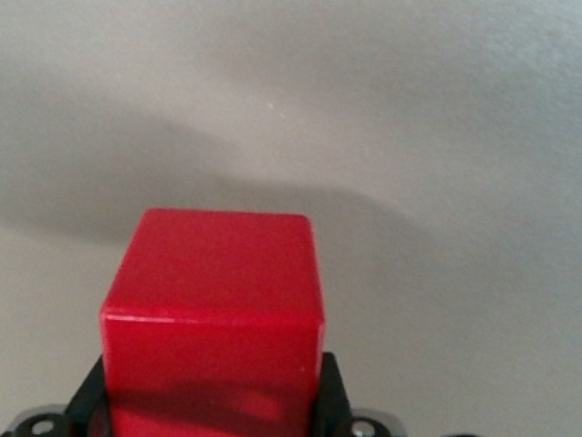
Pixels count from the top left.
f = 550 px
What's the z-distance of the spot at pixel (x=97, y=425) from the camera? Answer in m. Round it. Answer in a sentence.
I'd say 0.13 metres.
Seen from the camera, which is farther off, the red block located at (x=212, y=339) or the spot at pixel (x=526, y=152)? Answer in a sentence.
I think the spot at pixel (x=526, y=152).
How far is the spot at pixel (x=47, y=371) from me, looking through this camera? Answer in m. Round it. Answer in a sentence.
That's 0.26 metres.
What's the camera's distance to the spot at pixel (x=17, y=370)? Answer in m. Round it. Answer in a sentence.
Its depth is about 0.26 metres.
